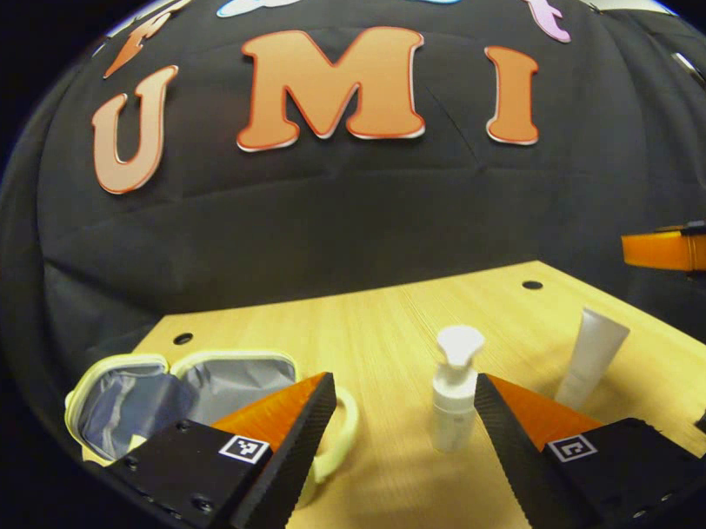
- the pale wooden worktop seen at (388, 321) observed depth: 21.6 in
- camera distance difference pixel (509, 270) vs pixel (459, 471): 19.1 in
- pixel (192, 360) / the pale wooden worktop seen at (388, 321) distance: 15.2 in
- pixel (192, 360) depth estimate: 15.2 in
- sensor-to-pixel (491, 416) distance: 4.0 in
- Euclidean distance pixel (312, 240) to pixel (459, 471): 20.1 in
